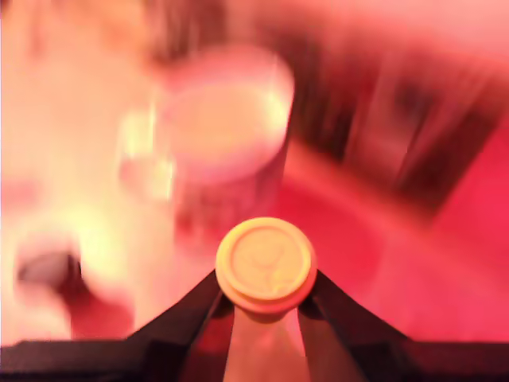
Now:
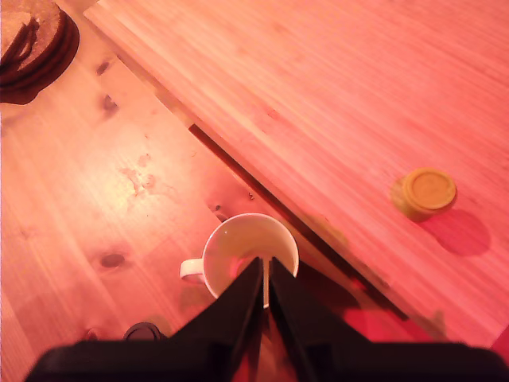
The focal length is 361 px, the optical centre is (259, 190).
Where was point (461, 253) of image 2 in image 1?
out of view
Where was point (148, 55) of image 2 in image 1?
out of view
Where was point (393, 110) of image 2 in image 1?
out of view
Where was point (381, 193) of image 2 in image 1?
out of view
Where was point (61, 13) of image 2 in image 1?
out of view
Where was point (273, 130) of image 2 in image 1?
out of view
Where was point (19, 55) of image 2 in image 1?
out of view
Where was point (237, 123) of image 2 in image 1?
out of view
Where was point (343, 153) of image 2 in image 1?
out of view
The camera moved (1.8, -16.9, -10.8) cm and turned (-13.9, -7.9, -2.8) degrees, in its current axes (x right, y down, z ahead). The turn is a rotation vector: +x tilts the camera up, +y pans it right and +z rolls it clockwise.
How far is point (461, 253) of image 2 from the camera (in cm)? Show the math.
In image 1: out of view, so can't triangulate
Depth by eye ≈ 23.0 cm
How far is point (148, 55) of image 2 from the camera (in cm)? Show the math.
In image 1: out of view, so can't triangulate
Depth by eye ≈ 34.5 cm
